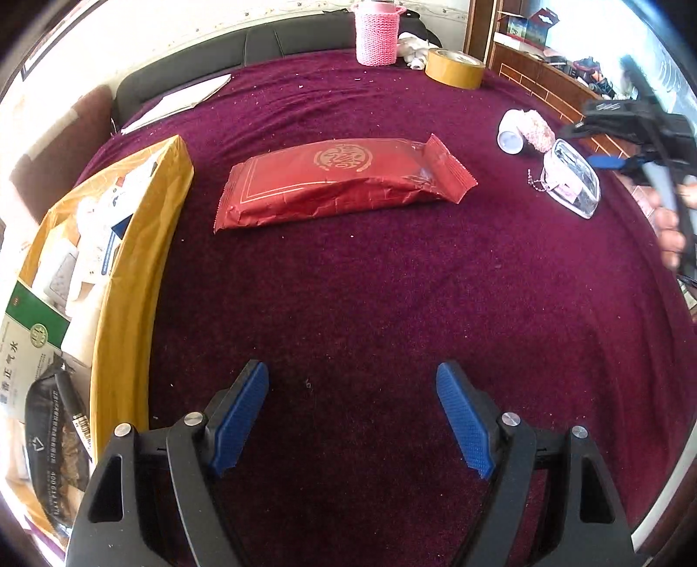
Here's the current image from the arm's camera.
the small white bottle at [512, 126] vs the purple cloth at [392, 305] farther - the small white bottle
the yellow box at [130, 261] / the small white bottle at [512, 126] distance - 33.3 cm
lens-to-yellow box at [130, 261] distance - 11.0 cm
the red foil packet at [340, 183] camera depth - 15.4 cm
